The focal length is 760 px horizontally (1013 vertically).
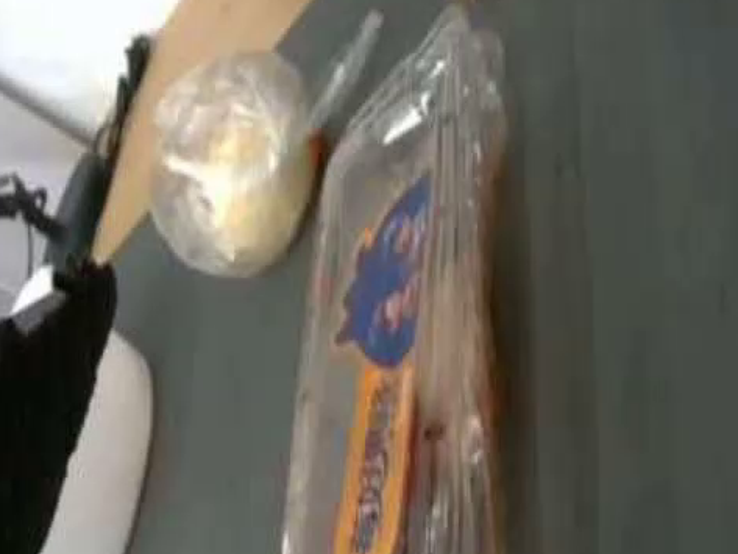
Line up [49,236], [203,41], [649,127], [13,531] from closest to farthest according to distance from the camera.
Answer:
[13,531], [649,127], [203,41], [49,236]

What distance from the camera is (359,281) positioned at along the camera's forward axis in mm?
321

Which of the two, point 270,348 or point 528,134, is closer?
point 528,134

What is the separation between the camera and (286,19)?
1.996 feet

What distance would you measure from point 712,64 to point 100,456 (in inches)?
16.45

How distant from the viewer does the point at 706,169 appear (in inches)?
9.38

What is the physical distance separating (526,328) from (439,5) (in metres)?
0.165

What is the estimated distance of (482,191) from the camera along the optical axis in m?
0.292

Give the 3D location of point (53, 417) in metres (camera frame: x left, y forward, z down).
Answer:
(0.044, 0.105, 0.015)

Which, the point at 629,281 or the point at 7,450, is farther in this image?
the point at 629,281

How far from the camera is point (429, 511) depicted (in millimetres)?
248

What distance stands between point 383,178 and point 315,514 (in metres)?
0.113

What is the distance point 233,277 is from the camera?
0.497m

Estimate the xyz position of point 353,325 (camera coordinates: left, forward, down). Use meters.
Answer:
(0.006, 0.313, 0.015)

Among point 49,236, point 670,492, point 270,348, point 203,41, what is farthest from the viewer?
point 49,236

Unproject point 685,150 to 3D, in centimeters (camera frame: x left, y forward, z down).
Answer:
(-10.4, 24.7, -3.1)

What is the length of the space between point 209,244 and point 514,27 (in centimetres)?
20.7

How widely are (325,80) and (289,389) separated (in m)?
0.143

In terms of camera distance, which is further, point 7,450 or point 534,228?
point 534,228

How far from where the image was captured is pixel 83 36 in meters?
1.017

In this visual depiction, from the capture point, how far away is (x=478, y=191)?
29.0 cm

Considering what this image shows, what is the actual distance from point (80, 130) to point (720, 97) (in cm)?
106.6

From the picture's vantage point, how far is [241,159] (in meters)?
0.429
